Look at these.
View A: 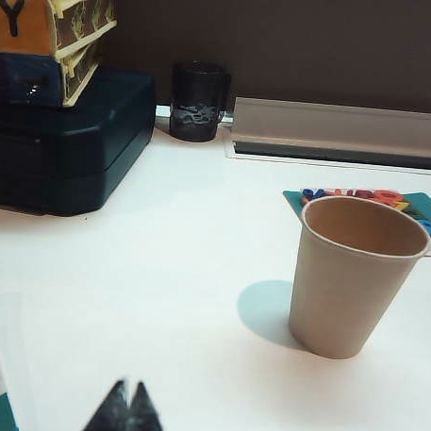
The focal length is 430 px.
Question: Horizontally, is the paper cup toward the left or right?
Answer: right

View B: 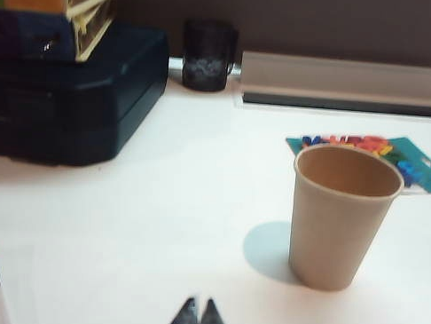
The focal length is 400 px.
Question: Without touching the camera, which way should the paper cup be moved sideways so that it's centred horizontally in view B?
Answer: left

